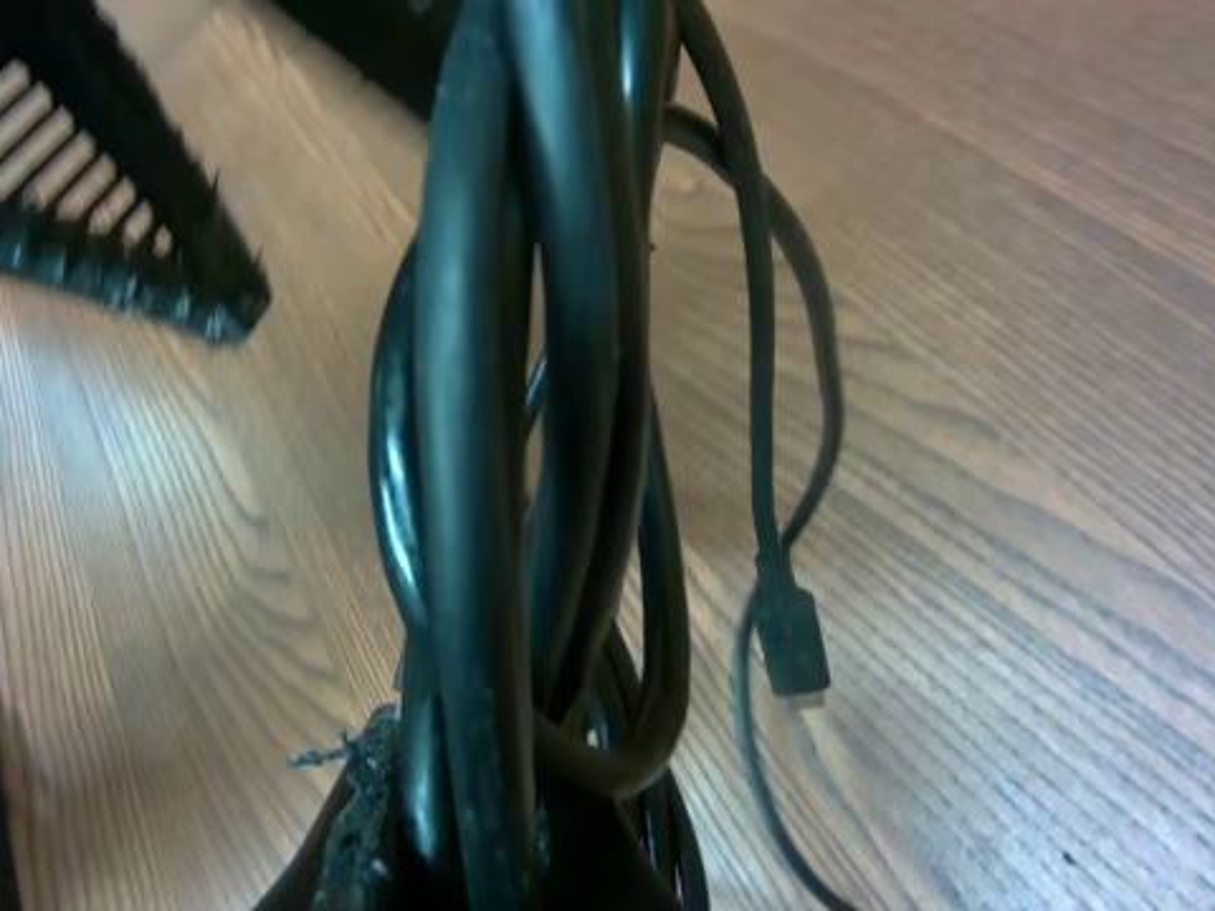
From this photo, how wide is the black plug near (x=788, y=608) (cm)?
roughly 2 centimeters
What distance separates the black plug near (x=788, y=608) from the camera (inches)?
roughly 12 inches
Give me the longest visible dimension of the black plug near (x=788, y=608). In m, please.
roughly 0.05 meters
